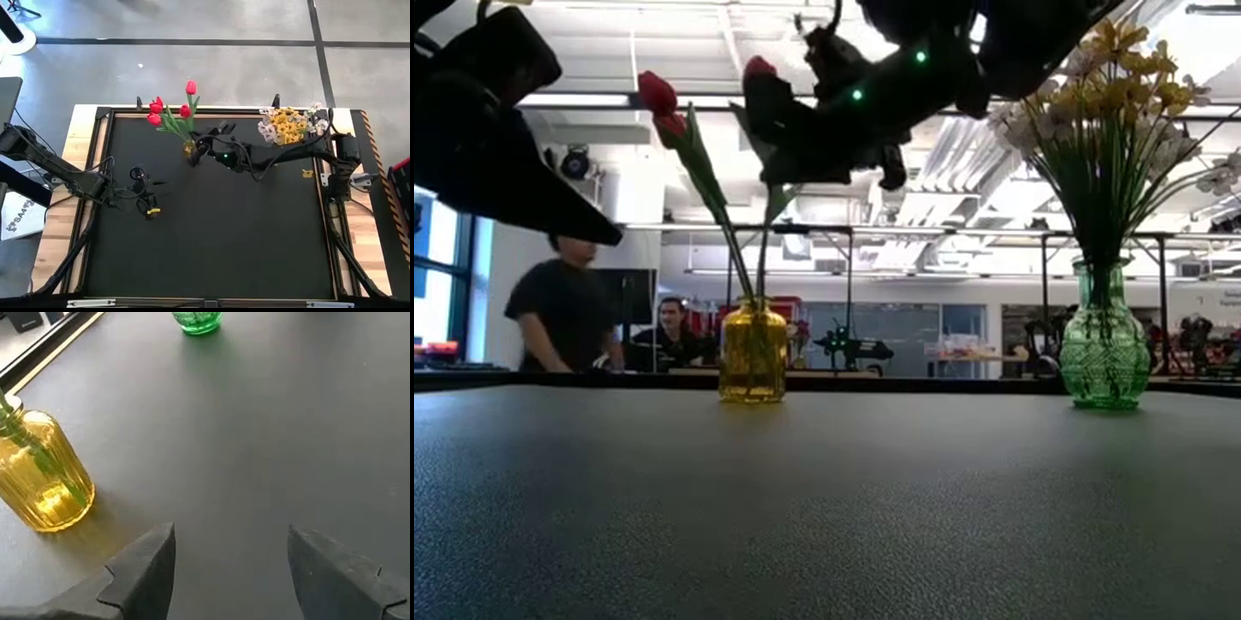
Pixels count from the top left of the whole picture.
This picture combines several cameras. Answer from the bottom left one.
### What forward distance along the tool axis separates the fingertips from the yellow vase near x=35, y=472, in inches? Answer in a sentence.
In the pointing direction, the distance still to close between the jaws and the yellow vase near x=35, y=472 is 5.1 inches.

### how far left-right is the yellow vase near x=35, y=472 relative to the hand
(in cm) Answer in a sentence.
The side offset from the fingertips to the yellow vase near x=35, y=472 works out to 13.0 centimeters left.

